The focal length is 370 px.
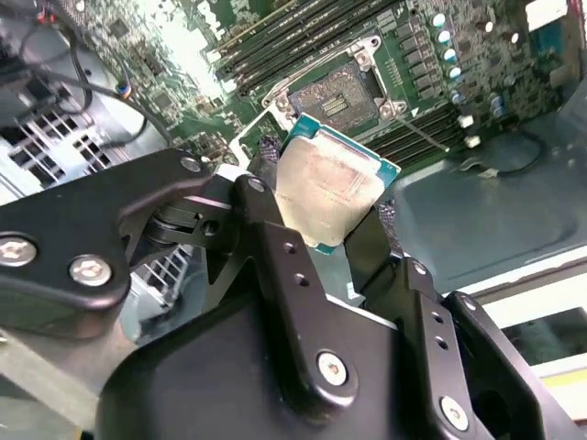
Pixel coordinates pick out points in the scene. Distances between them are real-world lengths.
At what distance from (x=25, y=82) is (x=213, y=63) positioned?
0.126 metres

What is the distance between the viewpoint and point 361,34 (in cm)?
26.6

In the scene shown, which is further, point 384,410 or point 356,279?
point 356,279

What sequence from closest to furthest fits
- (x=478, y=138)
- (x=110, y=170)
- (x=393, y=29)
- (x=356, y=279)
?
(x=110, y=170) → (x=356, y=279) → (x=393, y=29) → (x=478, y=138)

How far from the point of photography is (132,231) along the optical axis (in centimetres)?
8.4

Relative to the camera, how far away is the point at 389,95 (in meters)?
0.287

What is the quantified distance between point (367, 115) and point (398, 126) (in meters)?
0.030

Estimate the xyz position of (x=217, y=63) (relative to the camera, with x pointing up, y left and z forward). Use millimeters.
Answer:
(118, 56, 276)

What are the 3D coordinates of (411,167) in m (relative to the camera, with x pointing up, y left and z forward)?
(0.046, -0.107, 0.326)

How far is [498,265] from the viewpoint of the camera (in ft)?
0.707

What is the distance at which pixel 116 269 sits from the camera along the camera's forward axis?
0.063m

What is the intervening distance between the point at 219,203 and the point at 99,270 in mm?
45

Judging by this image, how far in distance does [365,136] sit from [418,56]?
0.237 ft

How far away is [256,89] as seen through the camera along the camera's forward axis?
0.291 meters

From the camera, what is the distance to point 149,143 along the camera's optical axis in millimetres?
338

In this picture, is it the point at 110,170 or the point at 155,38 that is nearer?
the point at 110,170

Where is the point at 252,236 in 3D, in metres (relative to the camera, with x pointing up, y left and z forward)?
(-0.004, 0.010, 0.090)

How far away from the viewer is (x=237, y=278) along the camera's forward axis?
9.2cm

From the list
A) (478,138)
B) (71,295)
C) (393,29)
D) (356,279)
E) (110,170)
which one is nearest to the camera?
(71,295)

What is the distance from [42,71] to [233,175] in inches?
9.52

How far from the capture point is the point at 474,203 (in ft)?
0.885

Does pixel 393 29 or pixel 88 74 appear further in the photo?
pixel 88 74

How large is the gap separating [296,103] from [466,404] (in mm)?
259
